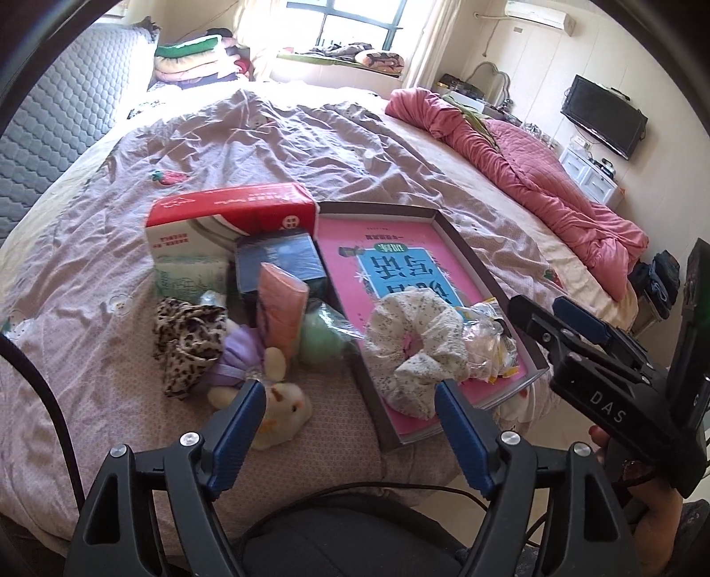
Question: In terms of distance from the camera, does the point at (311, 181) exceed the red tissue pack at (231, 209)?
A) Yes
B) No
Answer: A

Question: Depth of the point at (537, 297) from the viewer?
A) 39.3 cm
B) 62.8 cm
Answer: A

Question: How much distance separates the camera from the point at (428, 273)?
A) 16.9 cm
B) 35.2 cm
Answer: B

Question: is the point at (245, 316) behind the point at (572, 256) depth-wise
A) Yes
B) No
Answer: B

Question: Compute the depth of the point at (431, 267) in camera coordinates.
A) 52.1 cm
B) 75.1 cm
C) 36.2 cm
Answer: C

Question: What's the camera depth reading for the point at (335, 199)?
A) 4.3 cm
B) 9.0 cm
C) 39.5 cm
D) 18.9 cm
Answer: C

